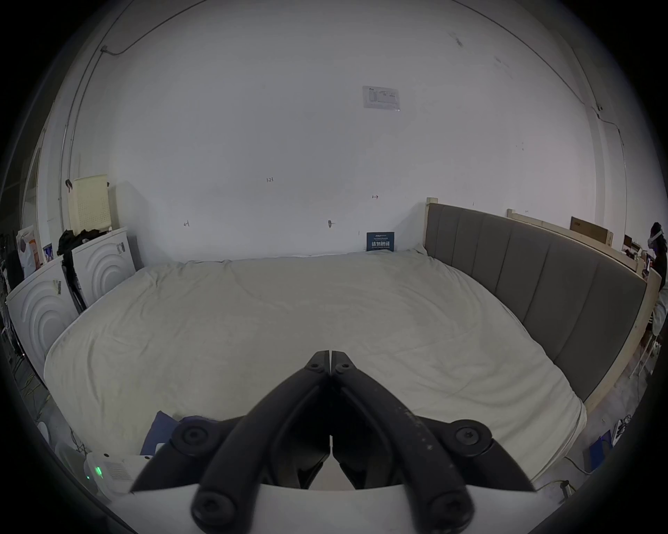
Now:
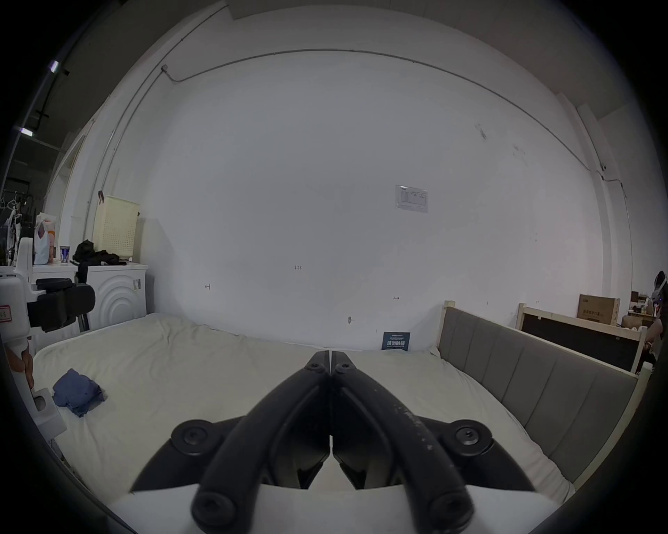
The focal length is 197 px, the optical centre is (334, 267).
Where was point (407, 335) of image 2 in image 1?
[391, 234]
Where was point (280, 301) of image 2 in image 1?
[258, 216]
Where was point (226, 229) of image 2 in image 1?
[193, 162]
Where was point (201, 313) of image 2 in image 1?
[186, 251]
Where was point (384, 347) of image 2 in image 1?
[369, 249]
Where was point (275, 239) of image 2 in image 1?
[242, 157]
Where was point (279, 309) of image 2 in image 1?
[258, 225]
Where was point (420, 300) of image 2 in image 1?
[400, 198]
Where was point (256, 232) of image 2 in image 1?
[222, 155]
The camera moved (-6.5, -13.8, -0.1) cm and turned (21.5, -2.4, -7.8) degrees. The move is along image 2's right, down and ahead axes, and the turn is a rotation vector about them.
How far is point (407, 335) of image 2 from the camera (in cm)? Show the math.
Same point in image 1: (391, 234)
Lens distortion: too large to triangulate
Estimated depth ≈ 116.8 cm
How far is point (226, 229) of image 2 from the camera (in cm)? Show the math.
Same point in image 1: (193, 162)
Lens distortion: too large to triangulate
Estimated depth ≈ 118.9 cm
